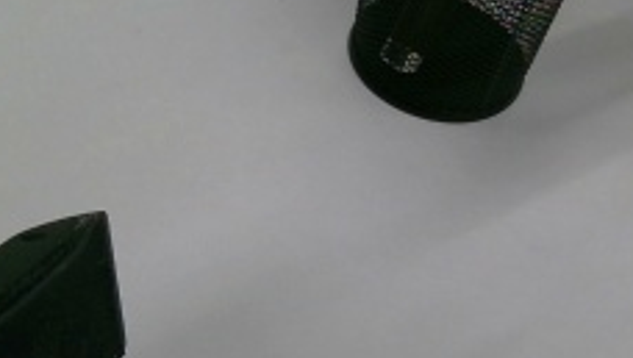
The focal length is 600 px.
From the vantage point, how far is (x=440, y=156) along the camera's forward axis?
24.9 cm

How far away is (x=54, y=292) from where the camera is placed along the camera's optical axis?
7.8 cm

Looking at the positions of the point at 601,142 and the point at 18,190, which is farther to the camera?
the point at 601,142

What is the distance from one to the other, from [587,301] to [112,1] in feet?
0.79

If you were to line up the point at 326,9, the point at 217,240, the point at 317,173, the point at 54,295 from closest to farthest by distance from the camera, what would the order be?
the point at 54,295, the point at 217,240, the point at 317,173, the point at 326,9

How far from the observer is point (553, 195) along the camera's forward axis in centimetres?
24.2

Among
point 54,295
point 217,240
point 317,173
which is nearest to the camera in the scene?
point 54,295

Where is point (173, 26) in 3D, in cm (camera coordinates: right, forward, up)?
(-6.3, 28.4, 6.8)

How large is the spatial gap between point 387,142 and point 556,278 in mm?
87

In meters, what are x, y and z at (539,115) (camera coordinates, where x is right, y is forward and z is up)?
(0.102, 0.271, 0.029)

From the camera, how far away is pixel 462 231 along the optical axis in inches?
8.90

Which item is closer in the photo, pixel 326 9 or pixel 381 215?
pixel 381 215

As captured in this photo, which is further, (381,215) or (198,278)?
(381,215)

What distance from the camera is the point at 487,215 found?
23.2 centimetres

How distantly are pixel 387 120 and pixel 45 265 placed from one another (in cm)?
19.5

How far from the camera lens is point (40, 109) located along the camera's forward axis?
247mm

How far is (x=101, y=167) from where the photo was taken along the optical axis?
0.23 metres

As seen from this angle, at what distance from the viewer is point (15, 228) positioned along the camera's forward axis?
0.696 ft

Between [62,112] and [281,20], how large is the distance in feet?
0.35

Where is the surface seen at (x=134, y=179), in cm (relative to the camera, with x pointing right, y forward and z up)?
(-6.6, 22.9, -0.1)

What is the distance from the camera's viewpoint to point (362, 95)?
10.54 inches

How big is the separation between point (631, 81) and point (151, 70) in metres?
0.23
